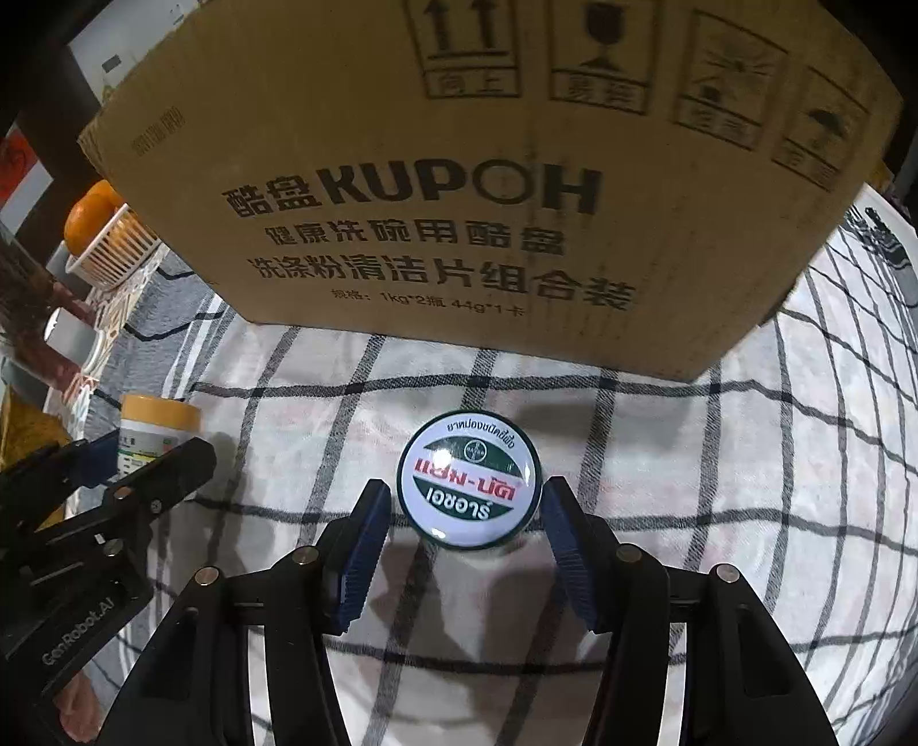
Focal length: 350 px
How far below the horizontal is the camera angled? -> 64°.
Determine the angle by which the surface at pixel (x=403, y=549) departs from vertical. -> 90°.
